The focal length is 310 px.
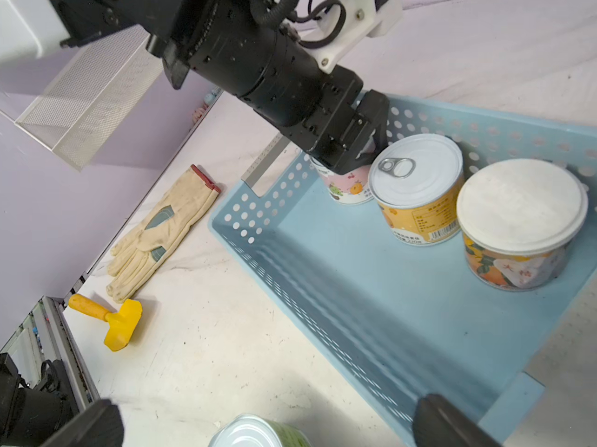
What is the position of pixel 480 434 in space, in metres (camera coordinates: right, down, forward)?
(0.042, 0.047, 0.077)

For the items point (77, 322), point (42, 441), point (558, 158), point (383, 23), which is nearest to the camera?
point (558, 158)

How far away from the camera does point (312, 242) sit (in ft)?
1.225

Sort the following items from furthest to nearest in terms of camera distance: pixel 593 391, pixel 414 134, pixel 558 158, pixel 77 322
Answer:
pixel 77 322 > pixel 414 134 > pixel 558 158 > pixel 593 391

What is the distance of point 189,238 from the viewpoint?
489 mm

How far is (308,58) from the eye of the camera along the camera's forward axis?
24.7cm

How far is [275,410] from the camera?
11.46 inches

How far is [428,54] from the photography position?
45.0 centimetres

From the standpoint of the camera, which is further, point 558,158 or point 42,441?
point 42,441

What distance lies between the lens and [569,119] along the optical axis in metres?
0.317

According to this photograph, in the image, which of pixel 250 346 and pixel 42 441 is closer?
pixel 250 346

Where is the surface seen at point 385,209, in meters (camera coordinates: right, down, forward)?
(0.075, -0.011, 0.291)

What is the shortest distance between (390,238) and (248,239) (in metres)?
0.163

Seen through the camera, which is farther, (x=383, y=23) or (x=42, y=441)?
(x=42, y=441)

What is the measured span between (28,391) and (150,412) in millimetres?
182

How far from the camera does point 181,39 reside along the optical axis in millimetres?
190

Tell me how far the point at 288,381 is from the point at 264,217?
0.581 feet

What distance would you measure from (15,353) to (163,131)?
1.759ft

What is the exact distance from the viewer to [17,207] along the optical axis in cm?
54.8

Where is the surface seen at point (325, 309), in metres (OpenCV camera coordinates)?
(0.026, 0.082, 0.321)

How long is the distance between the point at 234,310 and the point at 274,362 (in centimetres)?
8.6

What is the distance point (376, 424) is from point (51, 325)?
613mm

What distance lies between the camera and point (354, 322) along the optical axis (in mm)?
301
